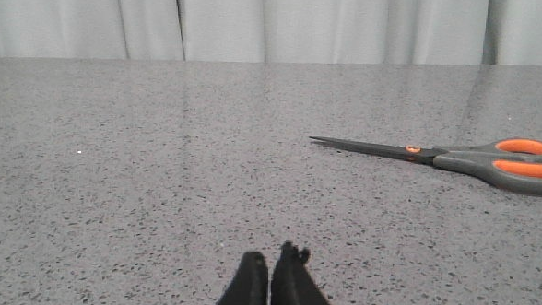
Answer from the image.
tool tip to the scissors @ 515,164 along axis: 20 cm
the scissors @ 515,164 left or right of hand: right
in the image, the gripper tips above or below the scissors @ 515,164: below
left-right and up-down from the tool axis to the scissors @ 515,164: right by 17 cm and down by 5 cm
